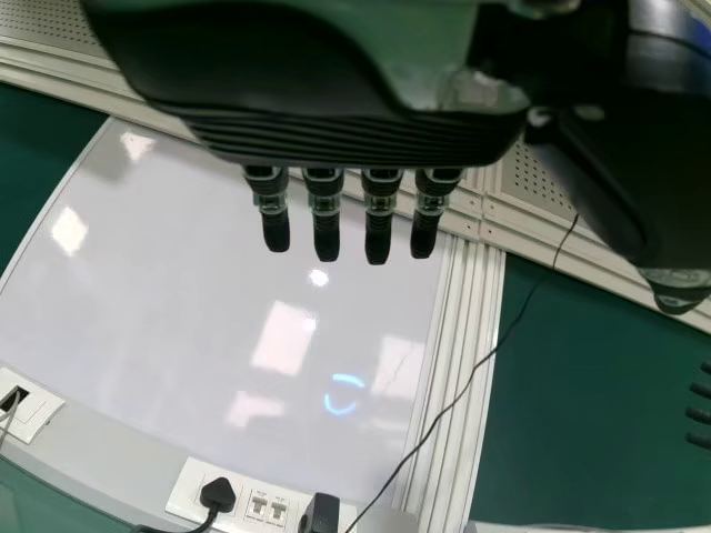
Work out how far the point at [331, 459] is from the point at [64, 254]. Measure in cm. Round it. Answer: 44
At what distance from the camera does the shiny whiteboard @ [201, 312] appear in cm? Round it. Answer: 52
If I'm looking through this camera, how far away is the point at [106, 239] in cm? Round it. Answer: 53
